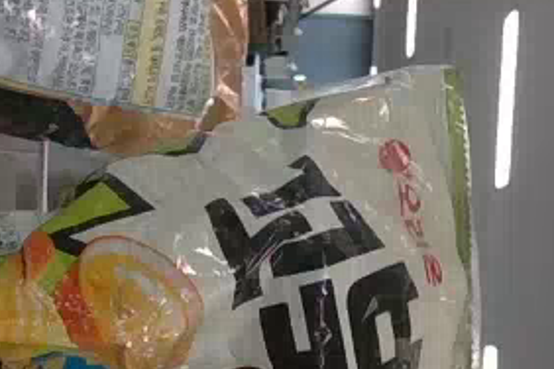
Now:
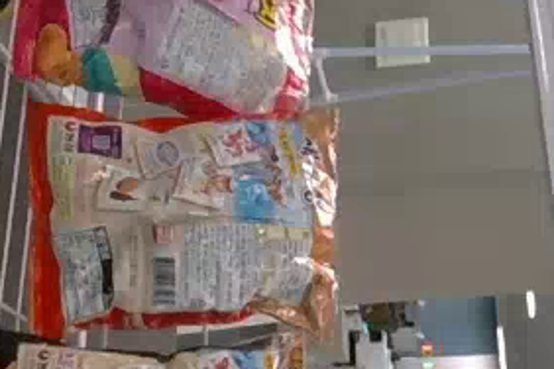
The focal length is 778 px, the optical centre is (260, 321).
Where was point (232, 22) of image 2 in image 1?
out of view
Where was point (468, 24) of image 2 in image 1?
out of view
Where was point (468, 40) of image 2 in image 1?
out of view
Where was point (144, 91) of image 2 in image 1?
out of view
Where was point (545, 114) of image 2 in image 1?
out of view
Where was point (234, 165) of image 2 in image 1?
out of view
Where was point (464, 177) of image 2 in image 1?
out of view
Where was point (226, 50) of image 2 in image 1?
out of view
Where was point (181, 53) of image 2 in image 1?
out of view
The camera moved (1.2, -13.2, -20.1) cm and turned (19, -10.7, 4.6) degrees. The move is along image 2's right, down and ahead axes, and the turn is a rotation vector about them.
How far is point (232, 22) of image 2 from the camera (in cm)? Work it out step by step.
Same point in image 1: out of view, so can't triangulate
Estimated depth: about 54.9 cm
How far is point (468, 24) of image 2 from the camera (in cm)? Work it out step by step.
Same point in image 1: out of view, so can't triangulate
Estimated depth: about 173.6 cm
